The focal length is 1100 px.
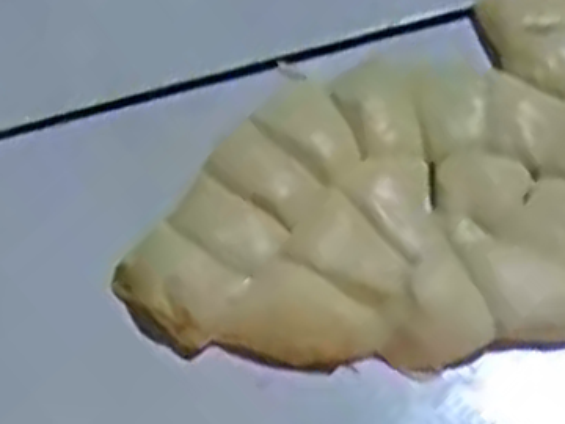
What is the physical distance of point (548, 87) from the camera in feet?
1.542

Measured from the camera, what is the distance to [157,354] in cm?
42.1

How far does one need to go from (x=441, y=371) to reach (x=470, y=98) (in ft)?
0.390

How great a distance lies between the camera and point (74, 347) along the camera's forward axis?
42.1 centimetres

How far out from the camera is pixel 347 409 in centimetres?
41.8

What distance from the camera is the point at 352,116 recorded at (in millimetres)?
455

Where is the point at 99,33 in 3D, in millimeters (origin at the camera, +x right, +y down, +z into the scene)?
(-89, -86, 550)

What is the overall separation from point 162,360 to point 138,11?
0.667 ft

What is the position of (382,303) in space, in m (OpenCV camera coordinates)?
(0.038, 0.035, 0.420)

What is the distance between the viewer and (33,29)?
0.545 m

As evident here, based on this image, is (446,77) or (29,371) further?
(446,77)

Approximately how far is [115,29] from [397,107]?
0.165 meters

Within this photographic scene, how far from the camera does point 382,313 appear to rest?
1.377 ft

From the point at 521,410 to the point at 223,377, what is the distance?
4.54 inches

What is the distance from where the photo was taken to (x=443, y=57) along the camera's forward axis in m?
0.475

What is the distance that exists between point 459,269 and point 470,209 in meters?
0.027

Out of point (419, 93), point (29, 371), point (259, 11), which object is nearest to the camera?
point (29, 371)

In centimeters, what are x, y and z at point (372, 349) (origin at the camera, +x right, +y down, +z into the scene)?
(3.5, 5.3, 41.9)

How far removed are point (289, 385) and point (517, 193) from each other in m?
0.120

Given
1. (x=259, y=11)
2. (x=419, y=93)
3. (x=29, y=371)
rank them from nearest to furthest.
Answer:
1. (x=29, y=371)
2. (x=419, y=93)
3. (x=259, y=11)

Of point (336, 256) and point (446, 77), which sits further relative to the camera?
point (446, 77)

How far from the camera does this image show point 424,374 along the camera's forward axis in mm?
416
